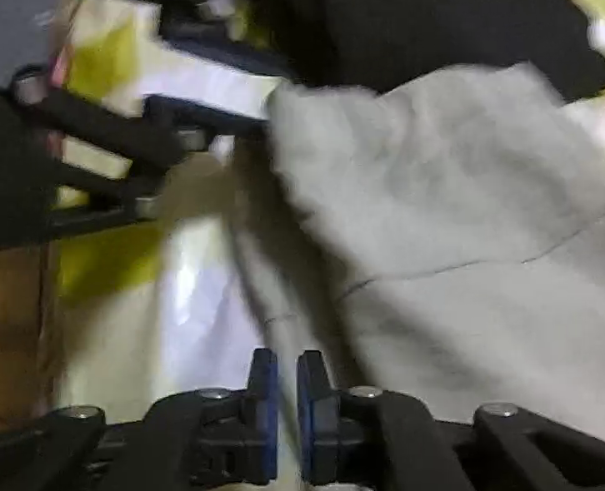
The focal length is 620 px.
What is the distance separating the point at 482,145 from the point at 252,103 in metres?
0.10

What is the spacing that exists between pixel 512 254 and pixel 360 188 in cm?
5.9

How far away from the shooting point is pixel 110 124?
0.534 feet

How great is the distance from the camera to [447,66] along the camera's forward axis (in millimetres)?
293

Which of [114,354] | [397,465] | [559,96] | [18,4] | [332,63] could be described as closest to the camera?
[397,465]

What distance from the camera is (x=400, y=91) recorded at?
25.7 centimetres

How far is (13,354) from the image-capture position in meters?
0.65

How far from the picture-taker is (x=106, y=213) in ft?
0.55

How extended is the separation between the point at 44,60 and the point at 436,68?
20.0cm

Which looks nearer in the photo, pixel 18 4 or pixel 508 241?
pixel 18 4

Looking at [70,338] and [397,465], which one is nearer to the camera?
[397,465]

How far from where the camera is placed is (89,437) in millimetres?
82

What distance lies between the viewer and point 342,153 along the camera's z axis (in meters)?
0.22

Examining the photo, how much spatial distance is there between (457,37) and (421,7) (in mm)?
24

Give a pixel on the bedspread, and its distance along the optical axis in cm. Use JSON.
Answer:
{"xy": [197, 290], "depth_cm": 22.2}

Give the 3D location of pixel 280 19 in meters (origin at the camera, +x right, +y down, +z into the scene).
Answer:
(-0.010, -0.111, 0.292)

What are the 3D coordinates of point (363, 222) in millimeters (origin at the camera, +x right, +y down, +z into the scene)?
(20, -8, 205)

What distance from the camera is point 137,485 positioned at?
6.7cm
